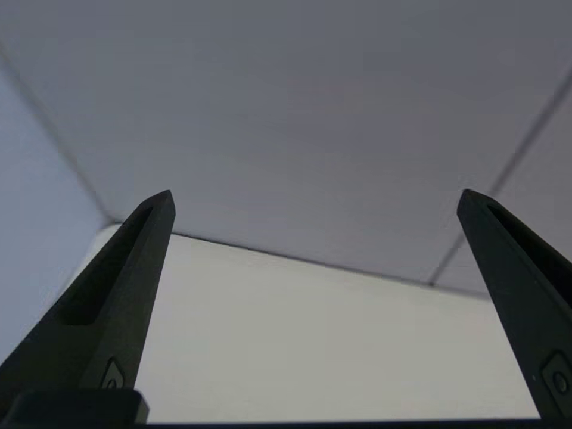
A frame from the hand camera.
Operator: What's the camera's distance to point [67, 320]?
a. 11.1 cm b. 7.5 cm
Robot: b.
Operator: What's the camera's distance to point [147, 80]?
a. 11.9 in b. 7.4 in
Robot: a.
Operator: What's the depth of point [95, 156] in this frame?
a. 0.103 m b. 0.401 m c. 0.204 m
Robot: b.
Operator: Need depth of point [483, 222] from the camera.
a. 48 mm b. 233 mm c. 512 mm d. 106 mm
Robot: d.
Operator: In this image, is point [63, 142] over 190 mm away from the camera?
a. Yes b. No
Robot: a.
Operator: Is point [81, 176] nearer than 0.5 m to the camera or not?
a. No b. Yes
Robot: b.
